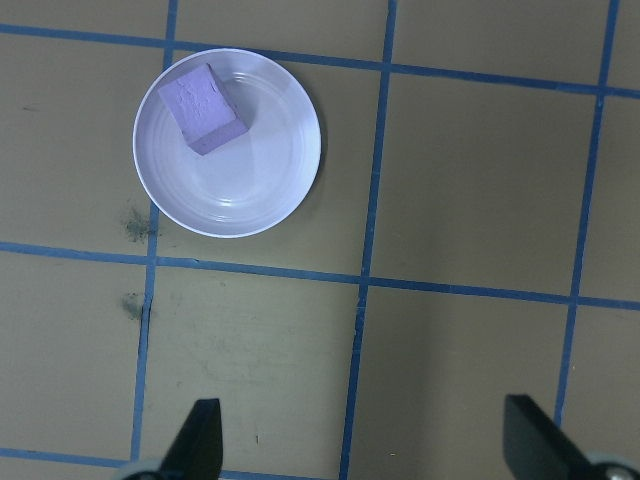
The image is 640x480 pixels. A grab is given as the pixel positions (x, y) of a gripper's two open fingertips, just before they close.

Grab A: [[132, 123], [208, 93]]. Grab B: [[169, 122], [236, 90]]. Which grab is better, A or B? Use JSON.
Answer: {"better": "B", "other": "finger_hits_object"}

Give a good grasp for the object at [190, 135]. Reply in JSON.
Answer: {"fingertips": [[172, 129], [239, 93]]}

